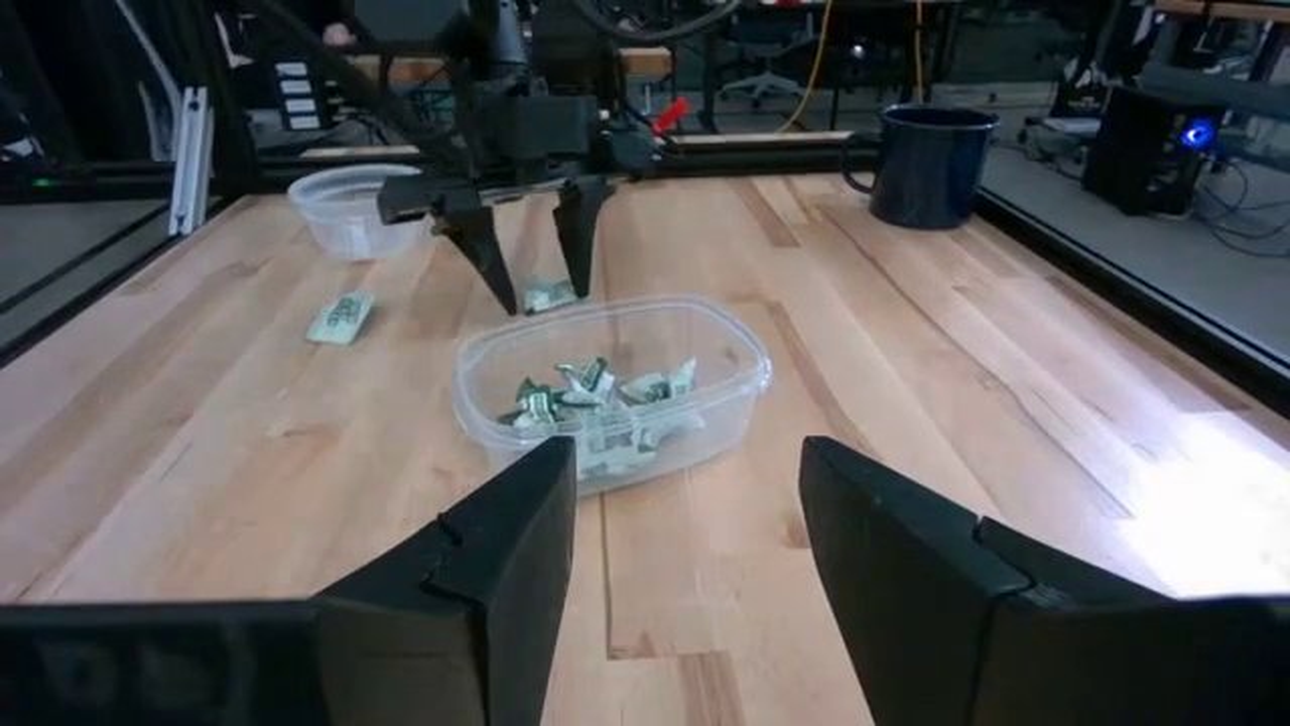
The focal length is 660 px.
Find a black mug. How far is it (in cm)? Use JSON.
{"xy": [934, 148], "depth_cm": 54.5}
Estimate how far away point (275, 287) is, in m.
0.49
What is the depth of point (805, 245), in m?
0.55
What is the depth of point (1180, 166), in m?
2.58
